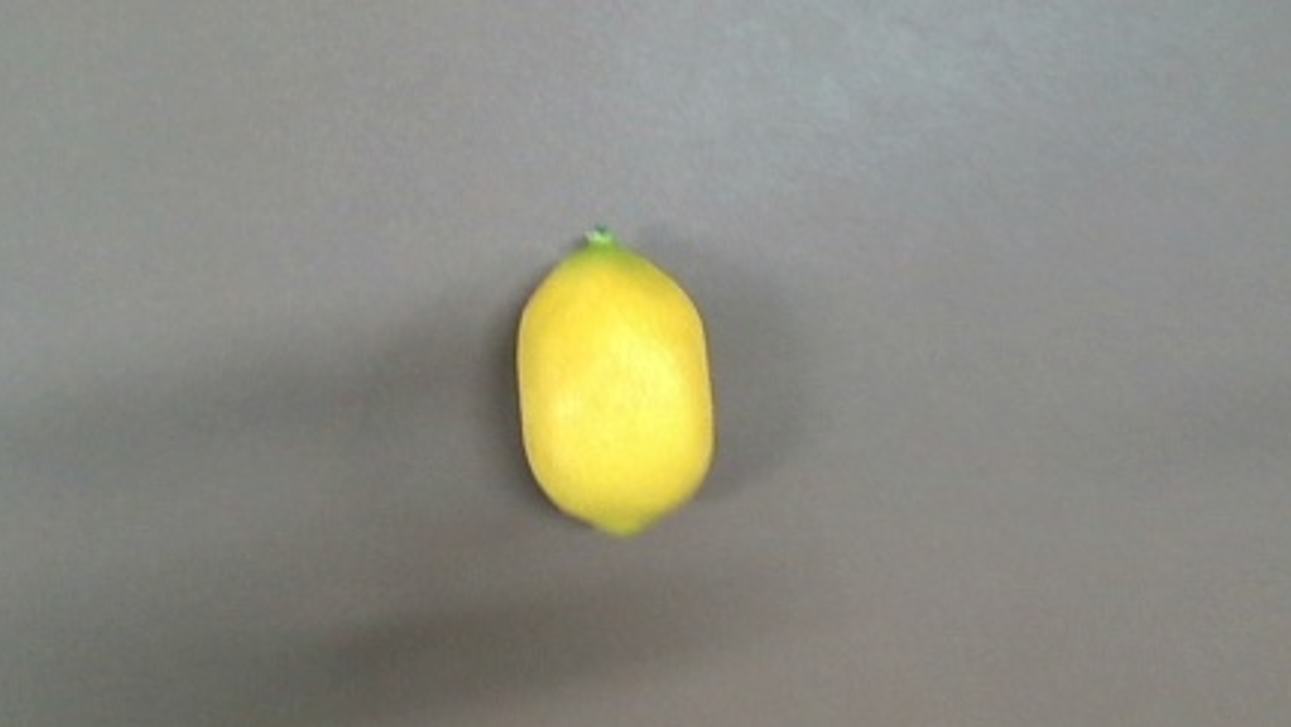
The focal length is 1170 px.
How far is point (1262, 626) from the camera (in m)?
0.42
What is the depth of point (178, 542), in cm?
39.1
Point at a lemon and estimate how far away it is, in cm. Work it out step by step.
Position in the image: (613, 355)
Edge pixels: (521, 391), (707, 373)
Apparent size = √((707 - 521)² + (391 - 373)²) = 187 px
Actual size ≈ 5.4 cm
Distance from the camera = focal length · actual size / apparent size = 1170 · 5.4 / 187 = 33.8 cm
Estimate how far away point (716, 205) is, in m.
0.38
